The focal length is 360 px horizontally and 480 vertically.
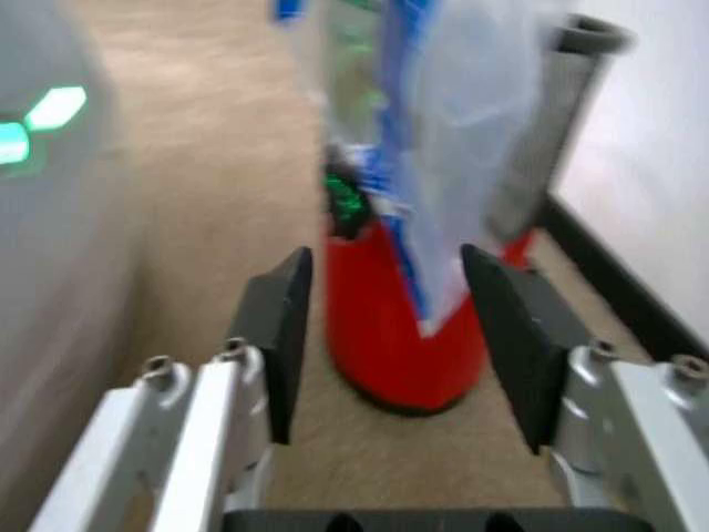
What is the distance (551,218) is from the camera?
60.5 centimetres

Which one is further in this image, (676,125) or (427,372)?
(676,125)

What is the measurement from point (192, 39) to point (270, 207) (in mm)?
951

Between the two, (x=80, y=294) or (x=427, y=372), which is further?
(x=427, y=372)

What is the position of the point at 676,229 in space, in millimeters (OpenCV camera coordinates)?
(383, -32, 420)

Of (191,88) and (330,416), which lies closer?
(330,416)

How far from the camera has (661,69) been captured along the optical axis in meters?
0.434

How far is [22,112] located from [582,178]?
2.117 feet

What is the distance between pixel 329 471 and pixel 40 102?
0.295m

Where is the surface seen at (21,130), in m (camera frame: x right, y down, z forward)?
(-0.195, -0.060, 0.214)

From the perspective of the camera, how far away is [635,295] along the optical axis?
18.27 inches

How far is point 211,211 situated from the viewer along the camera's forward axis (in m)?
0.563

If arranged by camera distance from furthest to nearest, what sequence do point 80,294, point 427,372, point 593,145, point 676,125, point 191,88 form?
1. point 191,88
2. point 593,145
3. point 676,125
4. point 427,372
5. point 80,294

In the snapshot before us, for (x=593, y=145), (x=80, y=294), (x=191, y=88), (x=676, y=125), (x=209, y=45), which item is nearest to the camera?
(x=80, y=294)

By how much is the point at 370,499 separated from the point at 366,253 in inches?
6.18

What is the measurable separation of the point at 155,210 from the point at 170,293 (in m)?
0.166

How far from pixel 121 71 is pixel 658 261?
118.4 cm

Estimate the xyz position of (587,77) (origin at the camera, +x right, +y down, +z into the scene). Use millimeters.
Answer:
(165, -99, 249)

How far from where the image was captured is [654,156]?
1.459ft

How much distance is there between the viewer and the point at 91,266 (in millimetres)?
275

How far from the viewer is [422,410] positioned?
0.365 metres

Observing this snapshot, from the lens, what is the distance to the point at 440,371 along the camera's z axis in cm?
33.3

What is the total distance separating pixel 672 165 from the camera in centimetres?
42.3
